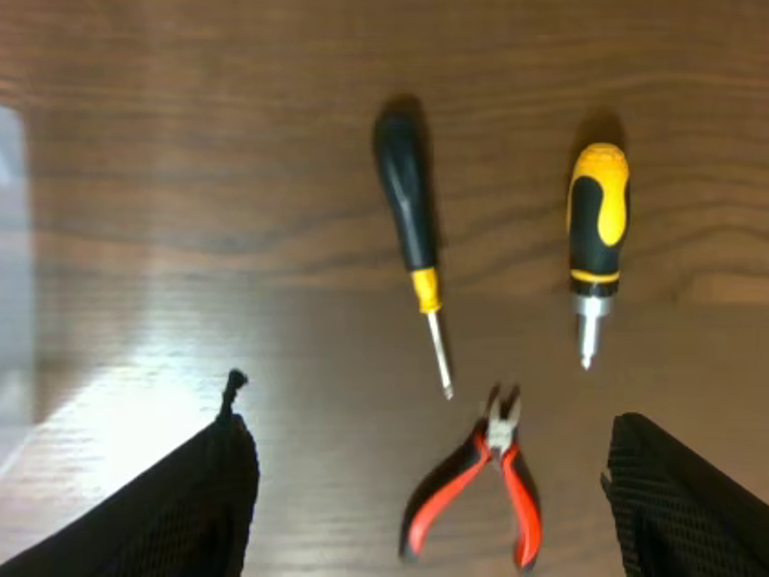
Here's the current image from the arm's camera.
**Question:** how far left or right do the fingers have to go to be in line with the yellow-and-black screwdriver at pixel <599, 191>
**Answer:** 8.0 centimeters to the right

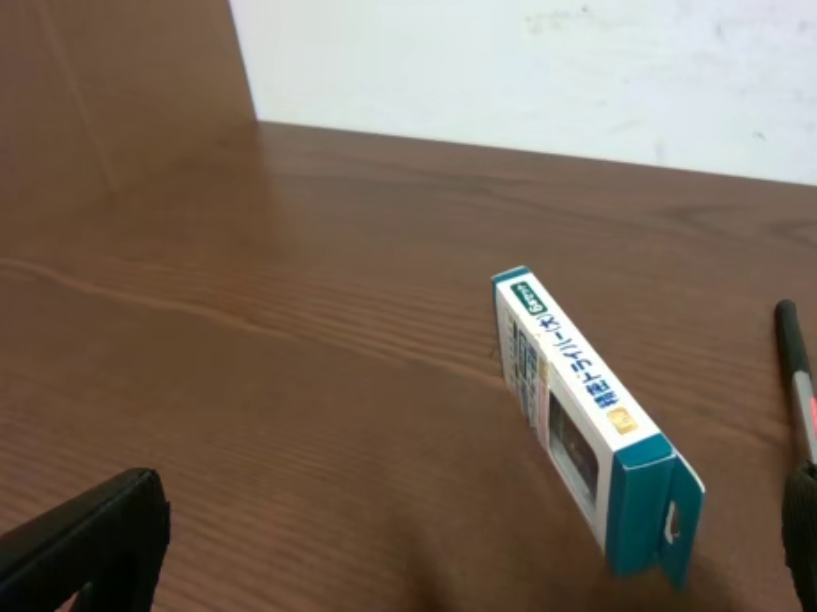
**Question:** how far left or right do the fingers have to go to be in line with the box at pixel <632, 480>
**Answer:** 5.0 centimeters to the right

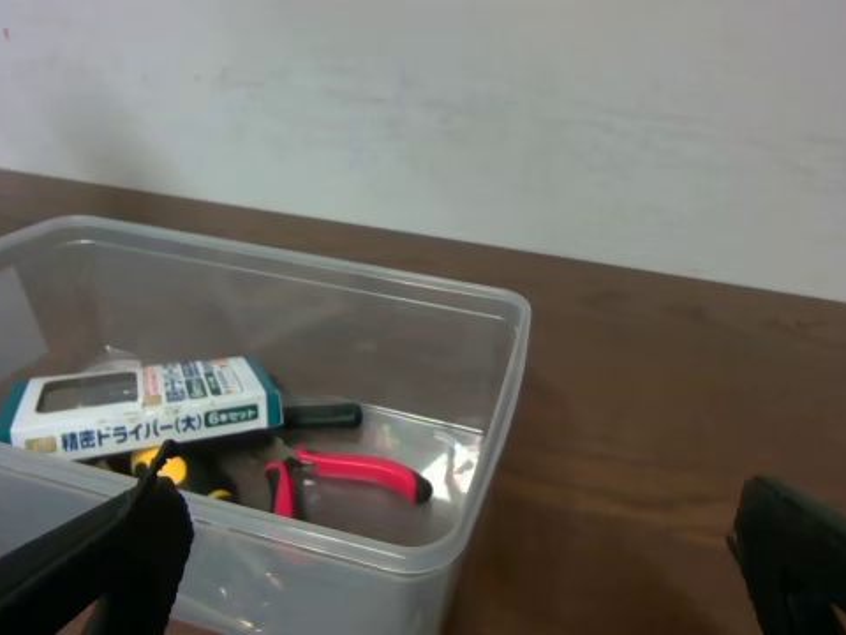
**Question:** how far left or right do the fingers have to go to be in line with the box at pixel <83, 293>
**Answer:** 25.4 centimeters to the left

